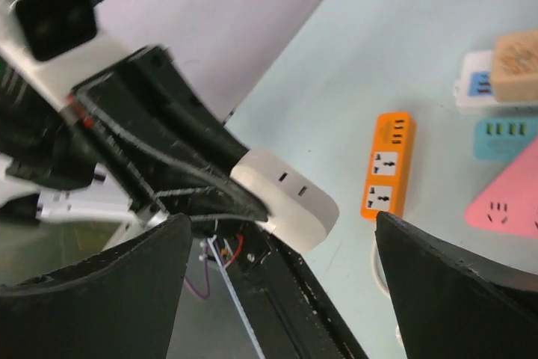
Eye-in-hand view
Give me the range from the camera to the plug at (302, 207).
Options: 5.9 centimeters | 3.3 centimeters | 18.2 centimeters | 10.3 centimeters
18.2 centimeters
Give me the range from the camera to the block at (529, 50).
Options: 16.1 centimeters | 32.4 centimeters | 8.0 centimeters | 65.3 centimeters
32.4 centimeters
Give me the range from the camera to the orange power strip at (394, 131).
Options: 45.5 centimeters | 180.4 centimeters | 114.0 centimeters | 72.0 centimeters
45.5 centimeters
Give me the direct distance from the orange power strip at (394, 131) to the block at (529, 50).
Options: 31.1 centimeters | 17.2 centimeters | 56.3 centimeters | 9.5 centimeters
17.2 centimeters
The plug at (302, 207) — how wide is it in reality?
Options: 4.0 centimeters | 1.3 centimeters | 0.7 centimeters | 2.3 centimeters
4.0 centimeters
How long would the plug at (302, 207) be if I held it up to a ruler?
Options: 6.6 centimeters | 3.5 centimeters
6.6 centimeters
